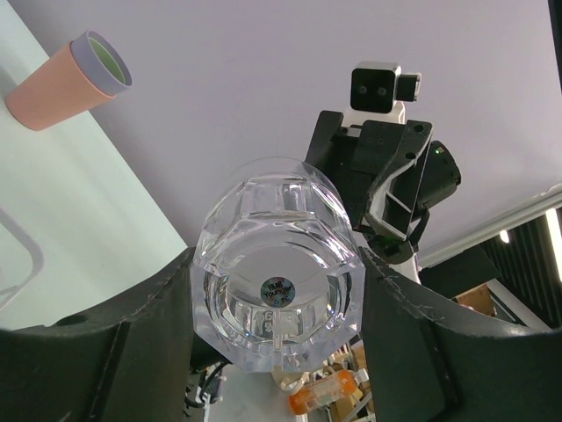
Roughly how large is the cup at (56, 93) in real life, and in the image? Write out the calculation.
Real size ≈ 16.9 cm
Endpoints: (17, 119), (117, 53)
Size in pixels = sqrt((117 - 17)^2 + (119 - 53)^2) = 120 px
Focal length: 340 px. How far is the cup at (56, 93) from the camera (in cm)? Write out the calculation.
Distance = focal length * real size / size in pixels = 340 * 16.9 / 120 = 47.9 cm
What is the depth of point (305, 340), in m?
0.132
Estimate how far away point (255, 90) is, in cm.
73.3
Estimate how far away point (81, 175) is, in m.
0.560
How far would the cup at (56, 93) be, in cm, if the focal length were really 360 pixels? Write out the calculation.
Distance = focal length * real size / size in pixels = 360 * 16.9 / 120 = 50.7 cm
